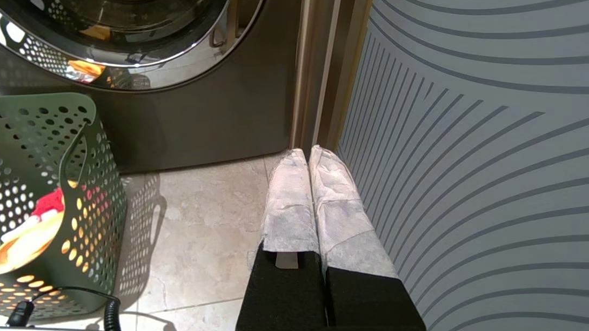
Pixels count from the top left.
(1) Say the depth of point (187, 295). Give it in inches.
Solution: 29.8 in
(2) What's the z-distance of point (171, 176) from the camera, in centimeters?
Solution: 95.6 cm
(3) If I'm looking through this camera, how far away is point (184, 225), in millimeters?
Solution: 867 mm
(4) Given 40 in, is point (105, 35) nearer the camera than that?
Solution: Yes
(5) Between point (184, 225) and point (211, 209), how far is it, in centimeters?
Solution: 8.0 cm
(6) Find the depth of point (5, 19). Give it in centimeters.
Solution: 57.2 cm
